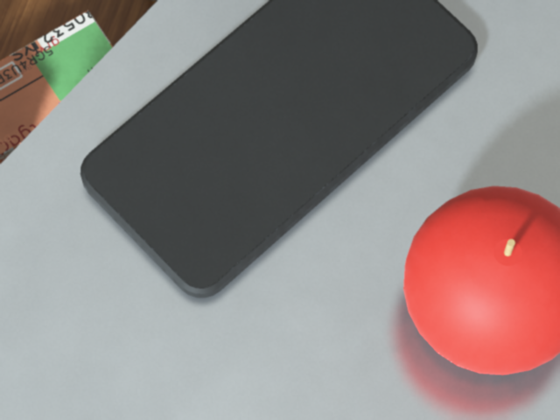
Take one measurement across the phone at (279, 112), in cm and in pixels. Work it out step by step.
Real size ≈ 7.2 cm
Edges: (218, 43), (341, 182)
Size in pixels = sqrt((341 - 218)^2 + (182 - 43)^2) = 186 px
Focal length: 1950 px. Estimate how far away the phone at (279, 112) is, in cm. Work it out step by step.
Distance = focal length * real size / size in pixels = 1950 * 7.2 / 186 = 75.5 cm
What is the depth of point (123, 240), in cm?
71.9
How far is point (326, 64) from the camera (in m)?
0.73
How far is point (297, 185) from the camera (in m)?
0.72
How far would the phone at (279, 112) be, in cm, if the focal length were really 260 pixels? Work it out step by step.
Distance = focal length * real size / size in pixels = 260 * 7.2 / 186 = 10.1 cm
